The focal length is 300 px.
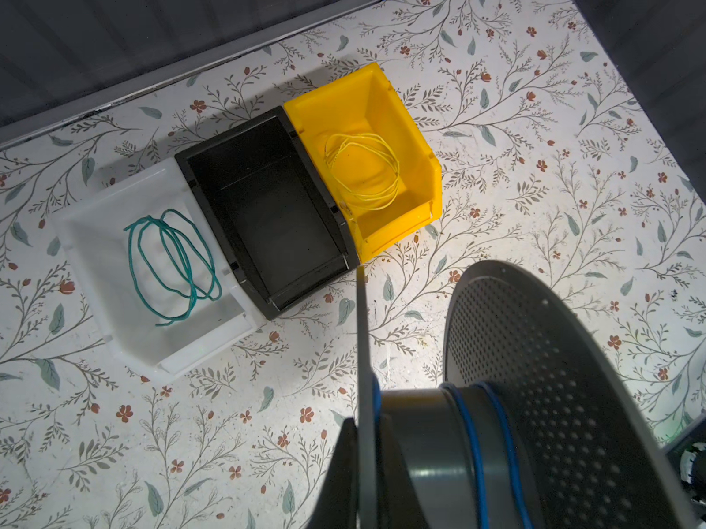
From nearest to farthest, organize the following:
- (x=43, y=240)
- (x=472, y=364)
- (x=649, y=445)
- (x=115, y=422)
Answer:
(x=649, y=445) → (x=472, y=364) → (x=115, y=422) → (x=43, y=240)

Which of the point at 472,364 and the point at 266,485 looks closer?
the point at 472,364

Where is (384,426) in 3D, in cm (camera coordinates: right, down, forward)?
(1.0, 4.5, 8.7)

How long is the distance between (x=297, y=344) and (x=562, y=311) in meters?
0.315

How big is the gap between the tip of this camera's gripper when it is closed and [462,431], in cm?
4.6

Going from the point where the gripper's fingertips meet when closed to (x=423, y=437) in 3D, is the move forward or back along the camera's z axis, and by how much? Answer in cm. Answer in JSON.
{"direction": "forward", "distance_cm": 2.0}

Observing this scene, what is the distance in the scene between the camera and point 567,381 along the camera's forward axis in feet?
0.275

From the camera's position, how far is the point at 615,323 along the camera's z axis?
39.5cm

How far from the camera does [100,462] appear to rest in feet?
1.082

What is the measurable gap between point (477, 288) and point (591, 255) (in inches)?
15.10

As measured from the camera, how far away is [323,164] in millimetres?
317

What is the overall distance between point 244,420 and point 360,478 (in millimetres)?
327

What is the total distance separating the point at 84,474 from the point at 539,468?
1.448 feet

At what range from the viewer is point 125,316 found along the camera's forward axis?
30.2 centimetres

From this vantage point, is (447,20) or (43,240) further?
(447,20)

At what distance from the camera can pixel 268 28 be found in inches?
17.12

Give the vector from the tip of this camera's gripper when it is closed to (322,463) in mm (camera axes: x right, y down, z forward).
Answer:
(-37, 164, 250)

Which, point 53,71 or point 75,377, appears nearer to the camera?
point 75,377

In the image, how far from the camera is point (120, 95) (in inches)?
15.93

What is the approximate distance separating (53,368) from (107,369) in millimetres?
56

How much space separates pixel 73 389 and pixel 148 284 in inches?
5.08

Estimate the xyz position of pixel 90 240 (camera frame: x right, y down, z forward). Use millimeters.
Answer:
(-259, -23, 306)

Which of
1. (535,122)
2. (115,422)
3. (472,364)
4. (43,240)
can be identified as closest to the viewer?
(472,364)

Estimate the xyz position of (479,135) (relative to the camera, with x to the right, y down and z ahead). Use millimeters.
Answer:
(186, -175, 426)

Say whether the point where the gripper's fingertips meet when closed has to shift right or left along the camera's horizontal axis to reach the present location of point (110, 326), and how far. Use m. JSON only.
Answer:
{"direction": "left", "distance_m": 0.224}

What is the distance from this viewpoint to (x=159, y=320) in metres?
0.351

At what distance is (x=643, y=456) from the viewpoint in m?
0.062
